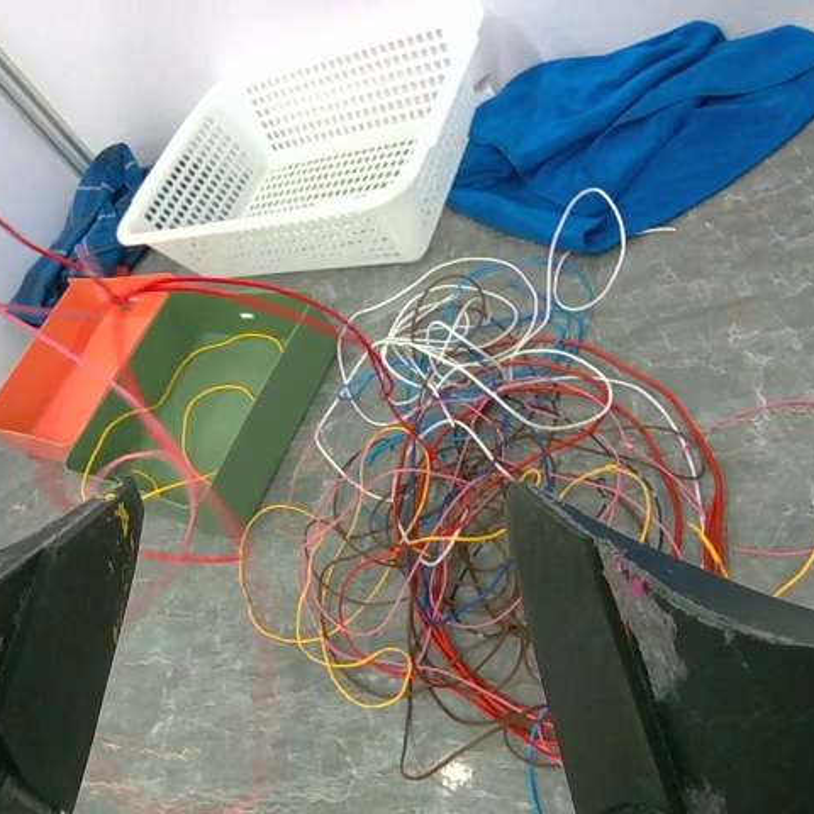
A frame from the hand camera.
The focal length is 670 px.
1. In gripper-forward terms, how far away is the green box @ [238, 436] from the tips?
0.223 m
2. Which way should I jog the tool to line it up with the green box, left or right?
Left
